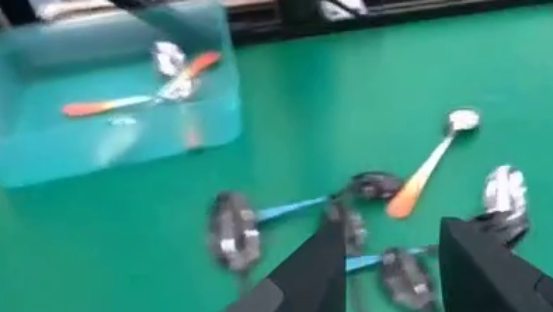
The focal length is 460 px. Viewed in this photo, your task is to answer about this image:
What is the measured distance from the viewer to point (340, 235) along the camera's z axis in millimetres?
94

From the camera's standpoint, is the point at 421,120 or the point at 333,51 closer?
the point at 421,120

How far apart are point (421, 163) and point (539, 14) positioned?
0.33 metres

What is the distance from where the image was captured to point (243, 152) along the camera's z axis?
472 mm

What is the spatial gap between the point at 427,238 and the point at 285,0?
0.35 metres

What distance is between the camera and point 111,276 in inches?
15.62

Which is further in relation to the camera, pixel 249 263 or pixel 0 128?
pixel 0 128

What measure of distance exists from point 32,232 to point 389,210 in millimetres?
320

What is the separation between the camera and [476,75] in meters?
0.51

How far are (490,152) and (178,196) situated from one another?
12.12 inches

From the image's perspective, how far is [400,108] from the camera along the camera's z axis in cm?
48.8

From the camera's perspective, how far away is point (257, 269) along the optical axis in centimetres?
38.1

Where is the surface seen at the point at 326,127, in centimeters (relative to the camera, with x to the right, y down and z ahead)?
(5.5, -3.1, 48.3)

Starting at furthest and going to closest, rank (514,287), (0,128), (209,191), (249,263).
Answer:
(0,128) → (209,191) → (249,263) → (514,287)

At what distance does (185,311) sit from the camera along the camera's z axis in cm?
36.6

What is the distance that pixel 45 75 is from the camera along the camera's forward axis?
581 millimetres

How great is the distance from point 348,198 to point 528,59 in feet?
1.00

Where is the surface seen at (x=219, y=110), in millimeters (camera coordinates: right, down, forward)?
(-53, -44, 456)

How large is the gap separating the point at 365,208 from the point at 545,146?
201 millimetres

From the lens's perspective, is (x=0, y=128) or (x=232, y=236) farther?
(x=0, y=128)

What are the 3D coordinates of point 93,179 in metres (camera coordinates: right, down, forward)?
(-0.176, 0.023, 0.475)

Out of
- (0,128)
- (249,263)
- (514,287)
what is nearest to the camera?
(514,287)

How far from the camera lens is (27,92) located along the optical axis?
56.8cm
